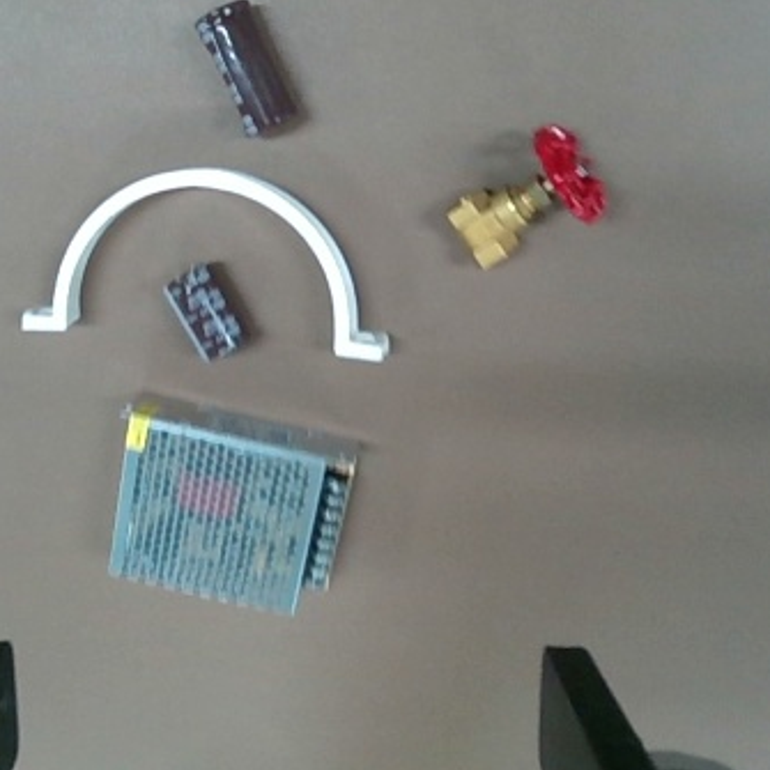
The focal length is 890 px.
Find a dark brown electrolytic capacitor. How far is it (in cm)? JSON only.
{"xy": [231, 31], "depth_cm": 43.1}
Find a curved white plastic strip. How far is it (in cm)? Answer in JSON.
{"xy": [359, 345], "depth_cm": 47.1}
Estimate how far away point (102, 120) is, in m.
0.475
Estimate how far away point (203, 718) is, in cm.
57.6
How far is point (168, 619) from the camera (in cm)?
55.8
